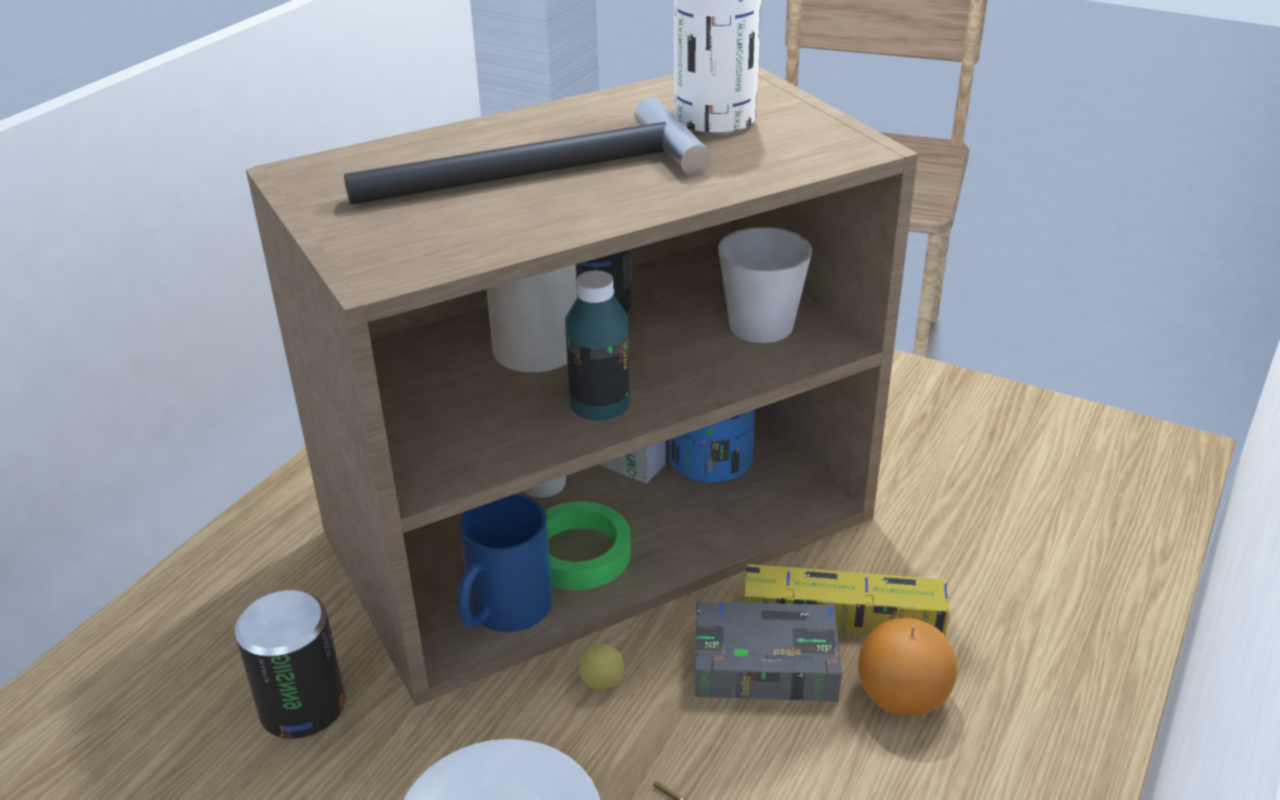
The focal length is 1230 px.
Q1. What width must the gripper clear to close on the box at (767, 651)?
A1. I'd say 8.8 cm.

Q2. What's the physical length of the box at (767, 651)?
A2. I'd say 12.4 cm.

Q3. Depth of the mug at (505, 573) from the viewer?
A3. Maybe 109.0 cm.

